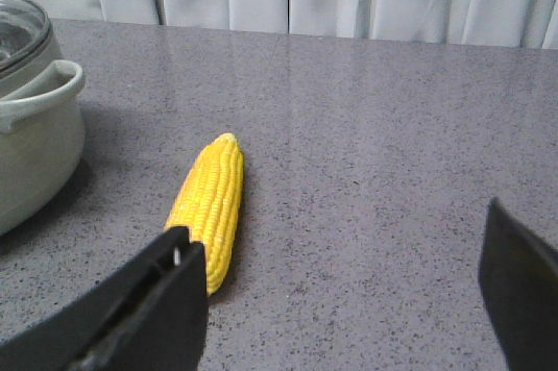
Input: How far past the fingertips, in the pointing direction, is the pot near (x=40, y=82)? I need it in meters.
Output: 0.262 m
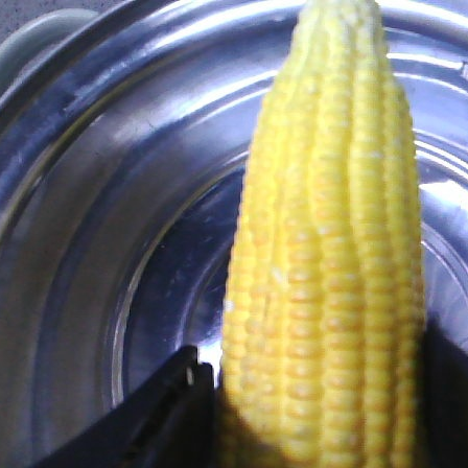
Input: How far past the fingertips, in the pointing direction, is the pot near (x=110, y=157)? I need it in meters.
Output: 0.088 m
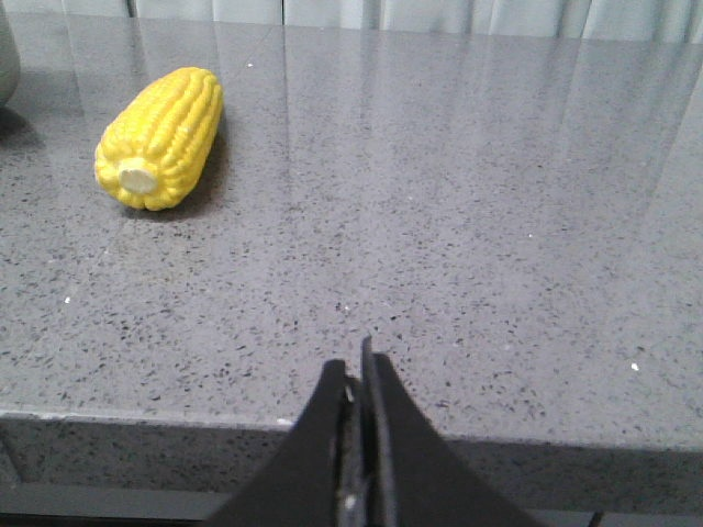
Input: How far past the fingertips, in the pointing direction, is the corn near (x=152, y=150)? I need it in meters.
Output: 0.163 m
